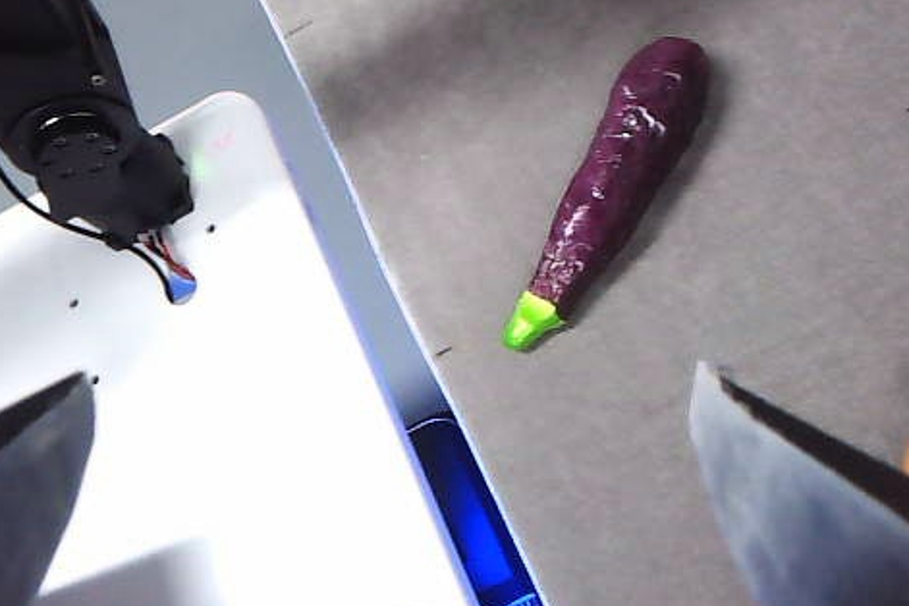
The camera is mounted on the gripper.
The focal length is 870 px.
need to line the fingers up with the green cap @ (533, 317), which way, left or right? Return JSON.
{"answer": "right"}
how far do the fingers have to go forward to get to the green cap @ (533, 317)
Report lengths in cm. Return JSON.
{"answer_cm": 24.6}
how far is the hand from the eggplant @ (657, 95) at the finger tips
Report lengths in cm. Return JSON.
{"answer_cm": 30.8}
